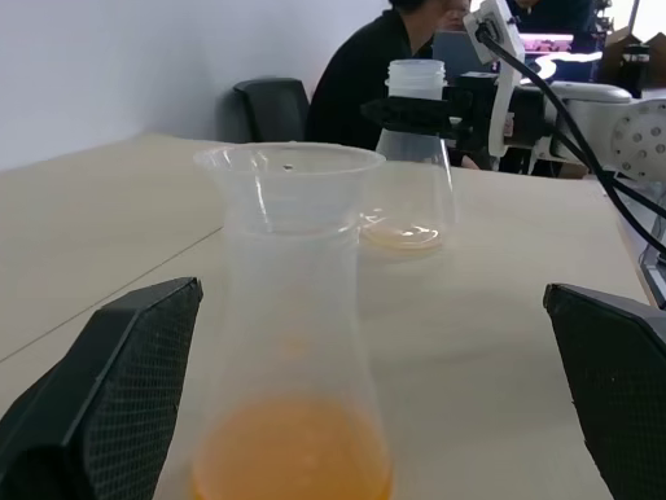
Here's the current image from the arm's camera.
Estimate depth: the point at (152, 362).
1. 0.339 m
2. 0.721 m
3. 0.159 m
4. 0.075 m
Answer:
4
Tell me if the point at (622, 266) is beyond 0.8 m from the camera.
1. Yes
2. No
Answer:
2
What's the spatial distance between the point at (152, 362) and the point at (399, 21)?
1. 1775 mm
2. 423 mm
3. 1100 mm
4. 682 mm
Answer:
3
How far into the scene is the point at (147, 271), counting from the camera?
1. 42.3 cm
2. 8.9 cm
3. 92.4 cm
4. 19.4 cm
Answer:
1
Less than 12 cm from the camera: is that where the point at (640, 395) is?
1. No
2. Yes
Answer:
2
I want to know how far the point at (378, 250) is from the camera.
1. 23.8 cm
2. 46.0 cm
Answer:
2
